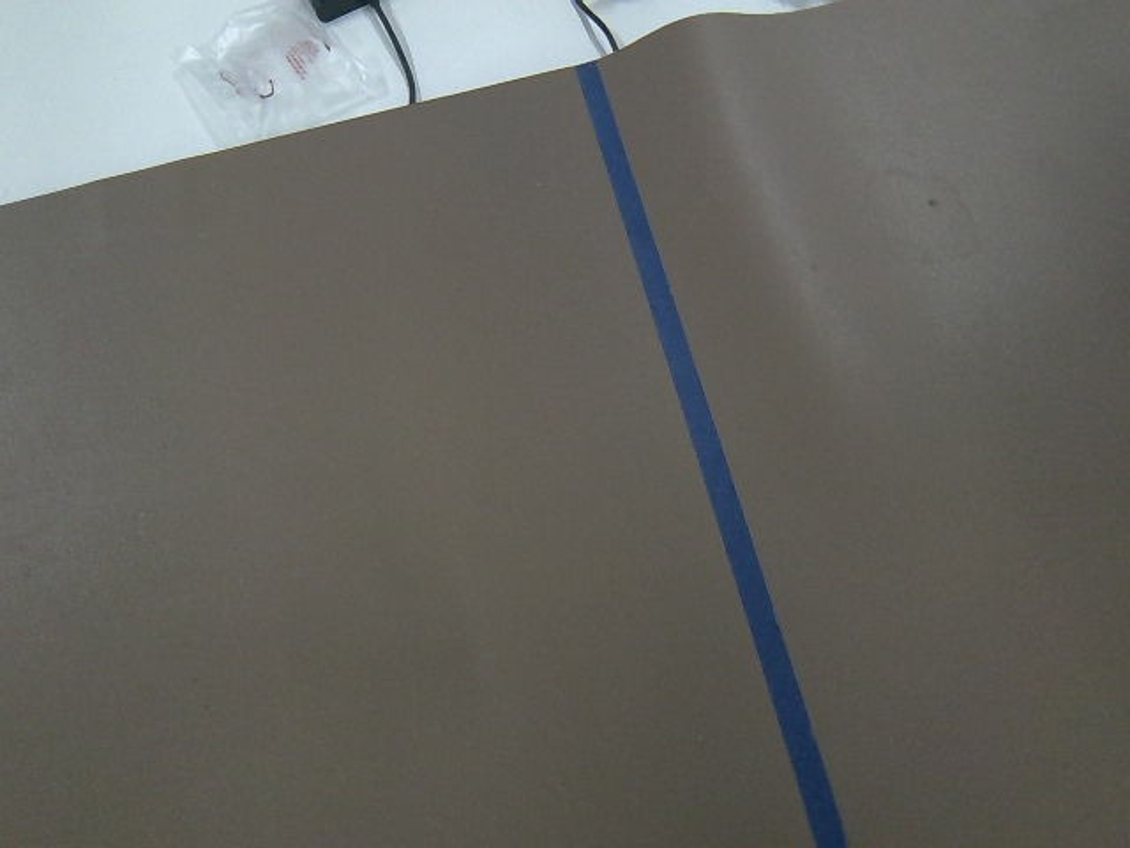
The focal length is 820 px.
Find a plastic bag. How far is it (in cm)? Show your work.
Pixel: (276, 75)
Edges: (200, 116), (335, 40)
Apparent size = √((335 - 200)² + (116 - 40)²) = 155 px
Actual size ≈ 10.0 cm
Distance = focal length × actual size / apparent size = 820 × 10.0 / 155 = 52.9 cm
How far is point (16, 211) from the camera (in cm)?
38.1
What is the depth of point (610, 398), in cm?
32.3
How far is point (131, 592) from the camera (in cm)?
31.3
